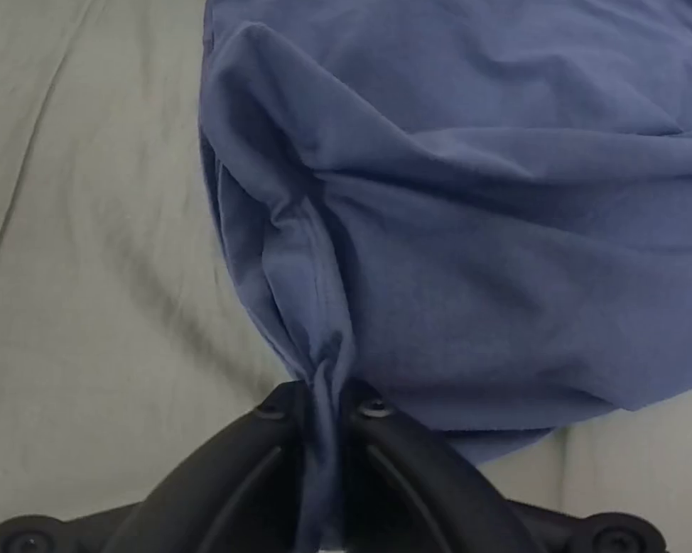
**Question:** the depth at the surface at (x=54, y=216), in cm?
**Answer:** 15.3 cm

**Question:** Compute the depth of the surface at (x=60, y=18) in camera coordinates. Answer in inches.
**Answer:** 7.6 in

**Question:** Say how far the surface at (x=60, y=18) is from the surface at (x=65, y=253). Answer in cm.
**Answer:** 18.9 cm

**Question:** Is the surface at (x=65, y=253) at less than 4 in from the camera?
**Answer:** nope

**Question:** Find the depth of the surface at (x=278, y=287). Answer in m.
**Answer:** 0.129 m

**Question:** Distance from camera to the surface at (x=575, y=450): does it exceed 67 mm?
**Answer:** yep

